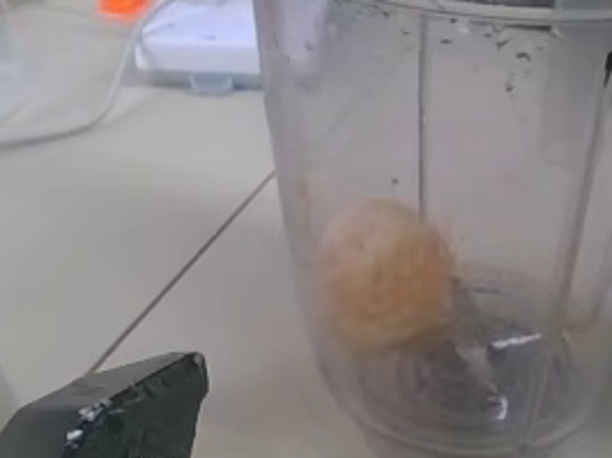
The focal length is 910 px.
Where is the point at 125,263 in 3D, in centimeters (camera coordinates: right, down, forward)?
(-7.3, 1.5, 38.8)

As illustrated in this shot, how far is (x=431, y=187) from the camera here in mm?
215

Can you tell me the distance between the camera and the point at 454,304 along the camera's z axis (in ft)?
0.777

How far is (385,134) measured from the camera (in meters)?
0.213

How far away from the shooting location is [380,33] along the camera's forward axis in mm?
197

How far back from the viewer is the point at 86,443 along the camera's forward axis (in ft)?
0.228

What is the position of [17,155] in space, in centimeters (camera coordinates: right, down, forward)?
(-13.8, -3.5, 47.1)

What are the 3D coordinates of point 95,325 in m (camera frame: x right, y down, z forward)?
(-0.078, 0.037, 0.355)

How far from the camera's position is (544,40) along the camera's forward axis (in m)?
0.185

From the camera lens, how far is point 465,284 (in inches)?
9.11

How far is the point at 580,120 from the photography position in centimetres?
19.7

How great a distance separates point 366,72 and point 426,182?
2.9 centimetres

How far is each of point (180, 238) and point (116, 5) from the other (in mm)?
288

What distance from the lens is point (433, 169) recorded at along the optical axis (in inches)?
8.34

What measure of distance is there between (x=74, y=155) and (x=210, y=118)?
0.239ft

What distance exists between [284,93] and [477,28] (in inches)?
2.31
